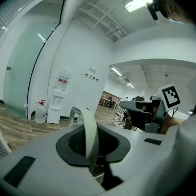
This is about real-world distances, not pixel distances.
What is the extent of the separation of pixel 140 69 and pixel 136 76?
1046 mm

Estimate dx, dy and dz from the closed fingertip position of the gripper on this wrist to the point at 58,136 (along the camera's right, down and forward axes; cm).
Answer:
(-4.5, 0.0, -5.6)

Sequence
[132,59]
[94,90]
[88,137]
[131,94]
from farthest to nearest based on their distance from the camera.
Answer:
[131,94]
[94,90]
[132,59]
[88,137]

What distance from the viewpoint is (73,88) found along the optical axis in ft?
4.611

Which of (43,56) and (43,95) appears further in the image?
(43,95)

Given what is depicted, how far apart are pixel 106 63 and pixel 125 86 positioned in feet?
15.474

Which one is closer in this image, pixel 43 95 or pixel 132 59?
pixel 43 95

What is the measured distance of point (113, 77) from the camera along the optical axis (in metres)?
4.834

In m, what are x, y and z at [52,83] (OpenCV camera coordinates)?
(-1.043, -0.332, 1.066)

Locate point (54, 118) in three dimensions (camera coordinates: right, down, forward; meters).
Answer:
(-0.984, 0.482, 1.070)

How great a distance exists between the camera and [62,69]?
988 millimetres

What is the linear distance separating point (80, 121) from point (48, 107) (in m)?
0.946

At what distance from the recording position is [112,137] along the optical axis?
0.223ft

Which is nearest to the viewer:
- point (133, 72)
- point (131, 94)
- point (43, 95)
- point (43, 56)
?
point (43, 56)

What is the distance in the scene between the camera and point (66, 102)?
1.386 m

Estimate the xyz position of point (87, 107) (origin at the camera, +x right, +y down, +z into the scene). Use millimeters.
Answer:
(-336, 316, 1817)

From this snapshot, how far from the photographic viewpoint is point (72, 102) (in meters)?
1.494

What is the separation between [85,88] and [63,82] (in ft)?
2.186

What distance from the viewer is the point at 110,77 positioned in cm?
464.2

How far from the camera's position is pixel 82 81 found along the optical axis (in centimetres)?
148.4

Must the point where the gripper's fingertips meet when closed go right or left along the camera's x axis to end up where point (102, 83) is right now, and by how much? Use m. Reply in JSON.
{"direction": "right", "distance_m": 0.168}

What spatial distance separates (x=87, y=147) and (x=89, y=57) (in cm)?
180.0

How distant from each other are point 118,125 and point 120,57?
222.4cm

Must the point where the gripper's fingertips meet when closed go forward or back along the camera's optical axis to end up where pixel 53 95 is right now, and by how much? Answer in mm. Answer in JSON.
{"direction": "forward", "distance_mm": 842}

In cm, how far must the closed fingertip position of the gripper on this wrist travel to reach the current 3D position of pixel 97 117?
253.4

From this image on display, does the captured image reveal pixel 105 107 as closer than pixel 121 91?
Yes

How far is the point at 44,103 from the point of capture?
1051 mm
